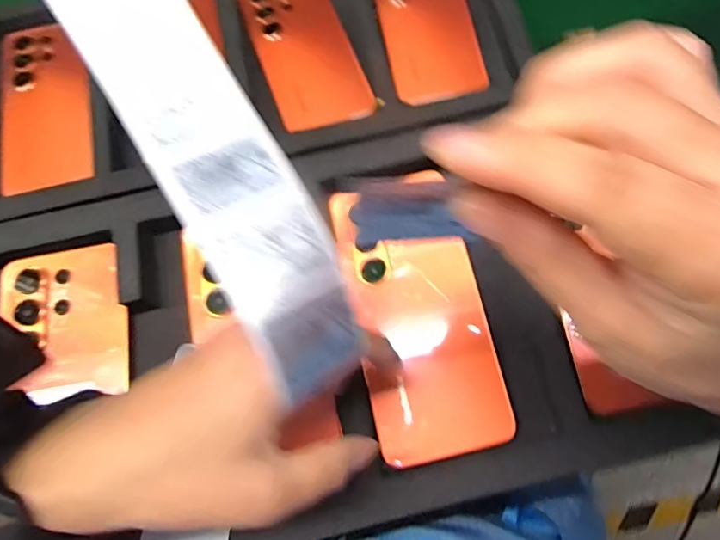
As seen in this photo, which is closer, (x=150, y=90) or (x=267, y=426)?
(x=267, y=426)

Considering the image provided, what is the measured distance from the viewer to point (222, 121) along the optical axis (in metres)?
0.21

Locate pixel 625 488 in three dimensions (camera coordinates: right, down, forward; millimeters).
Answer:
(568, 469, 1012)

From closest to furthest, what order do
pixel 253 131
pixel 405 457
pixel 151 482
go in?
pixel 151 482 → pixel 253 131 → pixel 405 457

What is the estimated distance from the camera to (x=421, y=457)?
10.78 inches

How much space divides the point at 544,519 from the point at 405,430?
9.68 inches

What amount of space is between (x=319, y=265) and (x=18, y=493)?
124 mm

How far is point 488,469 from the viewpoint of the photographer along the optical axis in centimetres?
26.0

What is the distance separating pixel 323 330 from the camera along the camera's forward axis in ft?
0.63

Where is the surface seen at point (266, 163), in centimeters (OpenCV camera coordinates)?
(-3.7, -4.3, 20.5)

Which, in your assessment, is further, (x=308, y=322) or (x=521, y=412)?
(x=521, y=412)

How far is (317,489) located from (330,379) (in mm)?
41

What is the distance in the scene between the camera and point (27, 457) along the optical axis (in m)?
0.18

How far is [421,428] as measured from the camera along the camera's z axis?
0.915 ft

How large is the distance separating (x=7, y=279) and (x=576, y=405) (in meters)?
0.35

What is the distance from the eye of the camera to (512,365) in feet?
0.94

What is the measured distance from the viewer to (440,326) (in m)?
0.29

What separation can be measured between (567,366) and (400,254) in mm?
118

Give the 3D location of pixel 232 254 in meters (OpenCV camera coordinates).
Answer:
(-0.046, -0.006, 0.187)

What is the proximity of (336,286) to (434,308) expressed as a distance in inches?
4.51

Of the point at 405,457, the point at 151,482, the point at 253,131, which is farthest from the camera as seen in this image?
the point at 405,457

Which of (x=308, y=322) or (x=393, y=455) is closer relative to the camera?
(x=308, y=322)

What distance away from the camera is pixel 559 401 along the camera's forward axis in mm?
271
